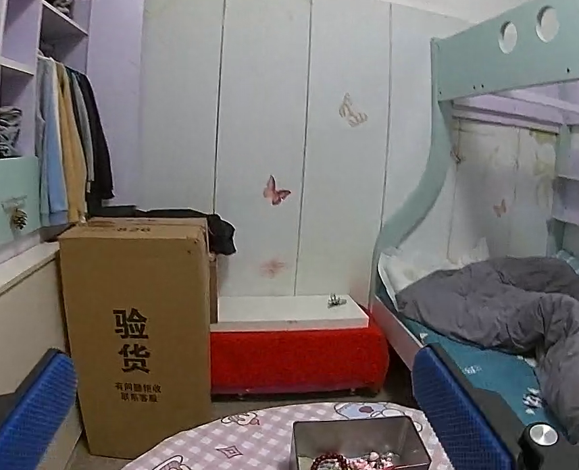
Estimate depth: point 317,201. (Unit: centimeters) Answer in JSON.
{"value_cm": 191.7}
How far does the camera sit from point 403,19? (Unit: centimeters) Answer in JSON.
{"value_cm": 180.1}
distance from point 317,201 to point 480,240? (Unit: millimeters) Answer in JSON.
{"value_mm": 922}
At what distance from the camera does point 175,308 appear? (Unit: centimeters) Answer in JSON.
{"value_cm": 118.6}
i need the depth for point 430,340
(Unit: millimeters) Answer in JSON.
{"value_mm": 1455}
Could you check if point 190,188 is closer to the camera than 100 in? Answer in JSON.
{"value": true}
